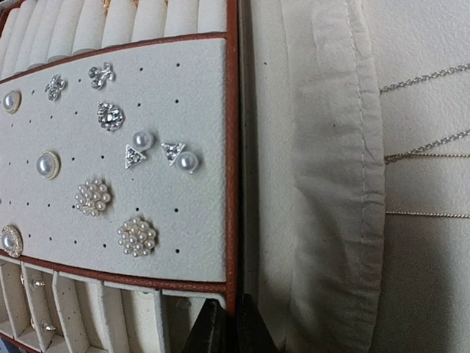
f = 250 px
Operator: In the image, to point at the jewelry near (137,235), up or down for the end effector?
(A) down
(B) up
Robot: B
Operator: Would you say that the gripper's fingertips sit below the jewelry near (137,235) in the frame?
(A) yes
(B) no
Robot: A
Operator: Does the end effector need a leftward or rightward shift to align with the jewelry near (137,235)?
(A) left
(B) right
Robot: A
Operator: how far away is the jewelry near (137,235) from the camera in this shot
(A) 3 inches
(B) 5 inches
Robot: A
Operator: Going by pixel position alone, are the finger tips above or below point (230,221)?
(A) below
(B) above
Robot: A
